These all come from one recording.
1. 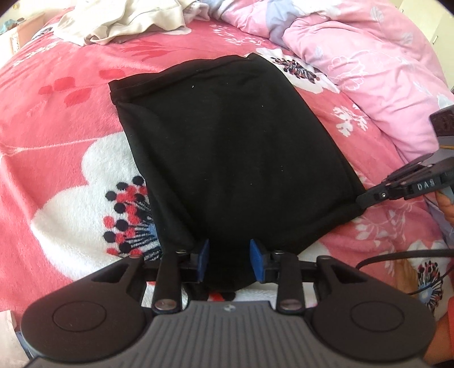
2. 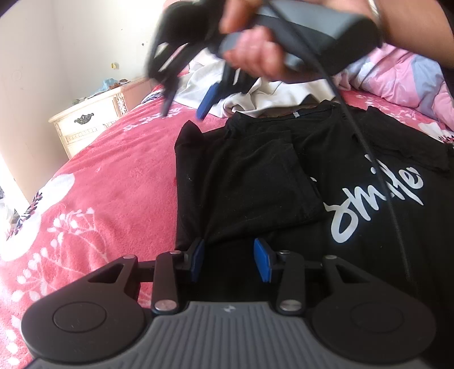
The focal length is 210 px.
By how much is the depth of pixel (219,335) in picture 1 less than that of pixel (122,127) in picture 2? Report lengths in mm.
383 mm
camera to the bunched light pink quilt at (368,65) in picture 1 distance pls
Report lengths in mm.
about 288 mm
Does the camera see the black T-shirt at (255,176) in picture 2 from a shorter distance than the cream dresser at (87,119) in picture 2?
yes
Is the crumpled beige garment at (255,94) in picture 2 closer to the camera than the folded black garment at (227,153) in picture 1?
no
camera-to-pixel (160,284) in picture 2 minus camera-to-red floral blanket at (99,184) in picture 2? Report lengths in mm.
about -178 mm
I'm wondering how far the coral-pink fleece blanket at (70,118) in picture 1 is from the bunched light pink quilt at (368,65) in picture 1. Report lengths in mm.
about 503 mm
